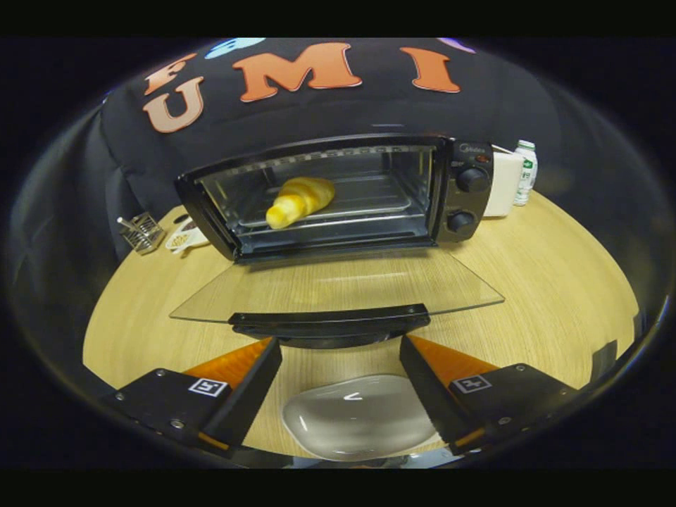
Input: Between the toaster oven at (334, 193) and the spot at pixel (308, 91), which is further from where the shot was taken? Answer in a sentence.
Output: Of the two, the spot at pixel (308, 91) and the toaster oven at (334, 193), the farther is the spot at pixel (308, 91).
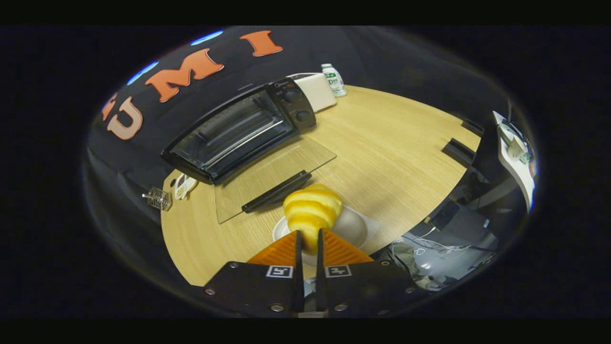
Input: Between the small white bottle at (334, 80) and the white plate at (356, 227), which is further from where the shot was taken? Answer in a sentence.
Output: Of the two, the white plate at (356, 227) and the small white bottle at (334, 80), the farther is the small white bottle.
